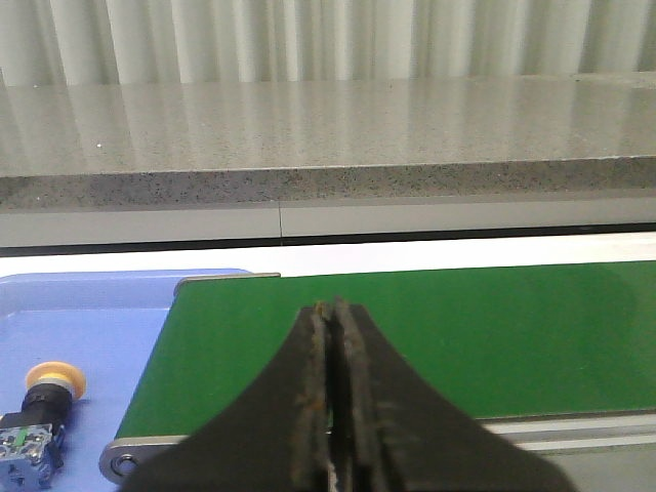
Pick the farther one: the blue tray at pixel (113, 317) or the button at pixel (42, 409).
The blue tray
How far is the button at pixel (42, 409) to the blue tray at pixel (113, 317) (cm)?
13.4cm
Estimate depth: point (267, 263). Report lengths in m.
0.510m
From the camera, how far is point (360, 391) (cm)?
7.5cm
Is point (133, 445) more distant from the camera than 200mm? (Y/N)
Y
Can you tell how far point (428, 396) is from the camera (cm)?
7.4cm
